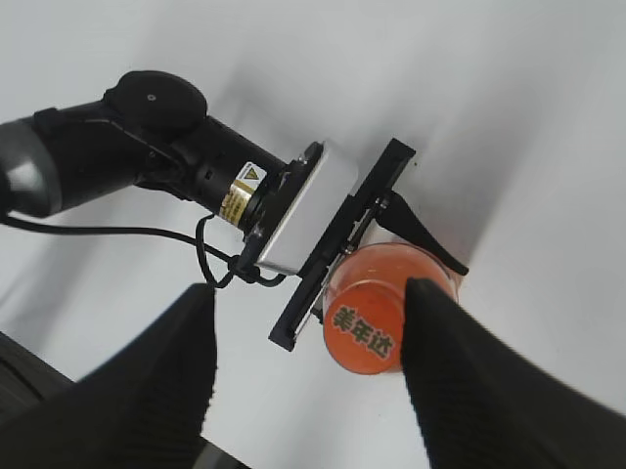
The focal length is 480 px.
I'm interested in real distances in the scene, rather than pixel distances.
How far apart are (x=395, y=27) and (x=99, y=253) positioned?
15.23 inches

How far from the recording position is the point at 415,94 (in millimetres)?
449

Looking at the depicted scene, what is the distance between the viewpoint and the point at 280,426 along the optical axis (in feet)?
1.544

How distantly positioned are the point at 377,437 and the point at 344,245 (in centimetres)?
20.5

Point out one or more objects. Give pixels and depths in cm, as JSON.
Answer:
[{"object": "cap", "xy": [367, 327], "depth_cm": 19.8}]

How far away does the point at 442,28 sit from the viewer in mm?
443

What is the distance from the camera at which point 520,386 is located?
0.074 metres

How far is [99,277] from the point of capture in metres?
0.526

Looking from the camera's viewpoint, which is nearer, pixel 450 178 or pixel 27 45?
pixel 450 178

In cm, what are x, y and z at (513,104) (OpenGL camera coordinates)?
(17.5, 10.1, -42.6)

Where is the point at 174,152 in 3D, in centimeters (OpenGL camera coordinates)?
(-9.9, 4.6, -33.8)

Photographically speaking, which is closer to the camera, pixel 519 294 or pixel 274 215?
pixel 274 215

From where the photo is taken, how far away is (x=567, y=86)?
1.360 ft

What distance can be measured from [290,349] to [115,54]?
0.381 m

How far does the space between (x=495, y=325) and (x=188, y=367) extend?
380 millimetres

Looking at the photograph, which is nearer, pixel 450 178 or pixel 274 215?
pixel 274 215

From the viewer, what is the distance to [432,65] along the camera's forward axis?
17.52 inches

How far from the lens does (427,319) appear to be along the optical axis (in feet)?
0.319
